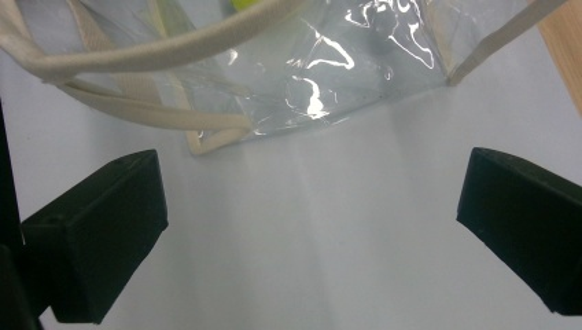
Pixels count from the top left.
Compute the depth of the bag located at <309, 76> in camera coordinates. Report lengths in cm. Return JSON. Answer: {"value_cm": 27.4}
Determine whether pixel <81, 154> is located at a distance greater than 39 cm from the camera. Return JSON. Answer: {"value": false}
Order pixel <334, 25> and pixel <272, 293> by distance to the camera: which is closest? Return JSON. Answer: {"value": "pixel <272, 293>"}
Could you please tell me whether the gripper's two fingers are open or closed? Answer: Open, wide apart.
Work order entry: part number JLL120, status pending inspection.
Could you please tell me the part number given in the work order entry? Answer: The part number is JLL120.
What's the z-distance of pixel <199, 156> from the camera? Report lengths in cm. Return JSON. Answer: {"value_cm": 26.0}
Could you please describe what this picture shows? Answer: A clear plastic bag with beige trim rests on a pale surface, with two black gripper fingers in the foreground and a bit of something yellow-green at the top.
